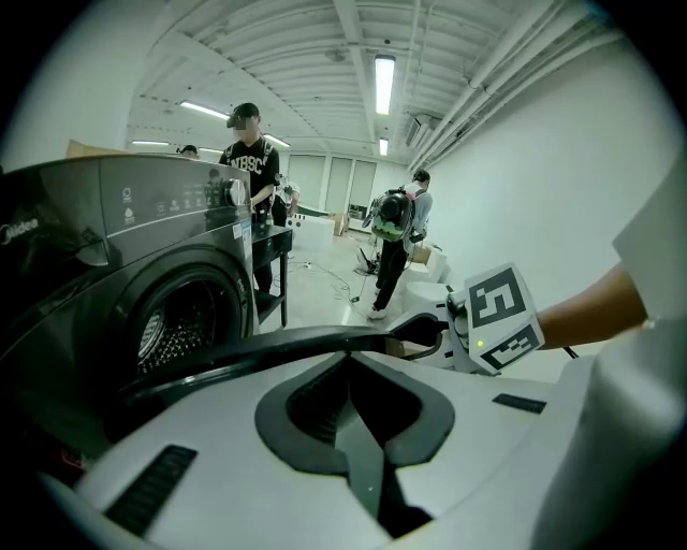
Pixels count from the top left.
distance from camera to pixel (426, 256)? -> 2.29 m
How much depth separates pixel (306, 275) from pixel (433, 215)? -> 0.72 m
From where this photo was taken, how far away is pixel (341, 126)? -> 3.05 m
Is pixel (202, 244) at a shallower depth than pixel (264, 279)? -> yes
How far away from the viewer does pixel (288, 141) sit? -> 4.14 m
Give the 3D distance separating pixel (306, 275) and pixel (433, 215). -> 2.79 m
